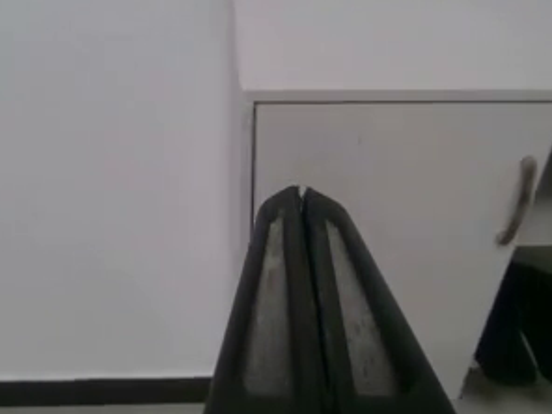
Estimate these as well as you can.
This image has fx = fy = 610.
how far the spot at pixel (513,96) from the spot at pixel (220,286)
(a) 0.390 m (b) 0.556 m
(b) 0.556 m
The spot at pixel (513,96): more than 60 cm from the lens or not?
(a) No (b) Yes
(a) No
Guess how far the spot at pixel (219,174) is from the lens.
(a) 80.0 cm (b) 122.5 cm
(a) 80.0 cm
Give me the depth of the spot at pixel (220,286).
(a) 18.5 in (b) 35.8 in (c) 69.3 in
(b) 35.8 in
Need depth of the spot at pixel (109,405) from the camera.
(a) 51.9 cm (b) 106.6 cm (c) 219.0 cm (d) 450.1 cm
(b) 106.6 cm
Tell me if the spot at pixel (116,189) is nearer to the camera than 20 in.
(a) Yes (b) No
(b) No
